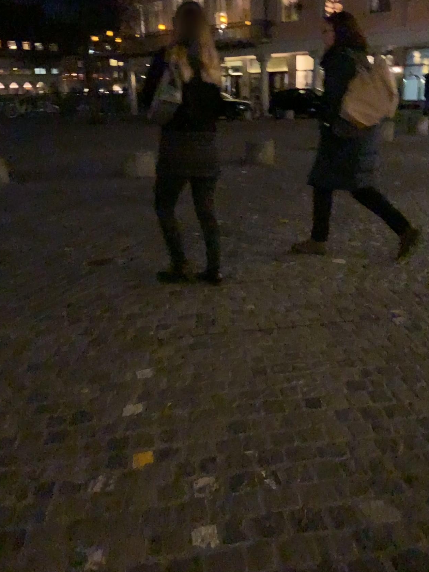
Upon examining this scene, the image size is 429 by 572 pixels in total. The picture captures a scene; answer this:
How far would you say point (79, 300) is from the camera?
3513 mm

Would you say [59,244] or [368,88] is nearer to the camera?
[368,88]

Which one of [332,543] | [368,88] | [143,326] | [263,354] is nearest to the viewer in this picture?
[332,543]

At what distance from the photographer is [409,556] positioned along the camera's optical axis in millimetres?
1475

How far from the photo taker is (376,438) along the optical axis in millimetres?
1949

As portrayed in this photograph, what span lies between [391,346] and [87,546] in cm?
167

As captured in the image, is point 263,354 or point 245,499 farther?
point 263,354

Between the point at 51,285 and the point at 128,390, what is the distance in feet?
5.60

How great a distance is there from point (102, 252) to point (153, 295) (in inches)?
50.1

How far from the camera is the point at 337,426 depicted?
80.2 inches

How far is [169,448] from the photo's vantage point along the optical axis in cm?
199

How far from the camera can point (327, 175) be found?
3.77m

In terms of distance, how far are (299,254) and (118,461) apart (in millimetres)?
2525

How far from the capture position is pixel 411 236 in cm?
446

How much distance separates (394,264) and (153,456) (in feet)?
8.21

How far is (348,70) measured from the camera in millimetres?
3455

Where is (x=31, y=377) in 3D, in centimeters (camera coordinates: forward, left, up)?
(259, 87, -43)

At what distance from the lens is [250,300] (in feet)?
10.8

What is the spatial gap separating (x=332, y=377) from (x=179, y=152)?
166cm

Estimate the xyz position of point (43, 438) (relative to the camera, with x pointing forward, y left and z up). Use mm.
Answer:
(2119, 663, -594)

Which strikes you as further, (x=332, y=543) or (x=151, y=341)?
(x=151, y=341)

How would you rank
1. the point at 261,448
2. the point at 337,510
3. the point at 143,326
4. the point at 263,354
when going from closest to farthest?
the point at 337,510, the point at 261,448, the point at 263,354, the point at 143,326

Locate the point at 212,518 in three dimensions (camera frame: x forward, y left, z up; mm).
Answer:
(1654, 6, -705)
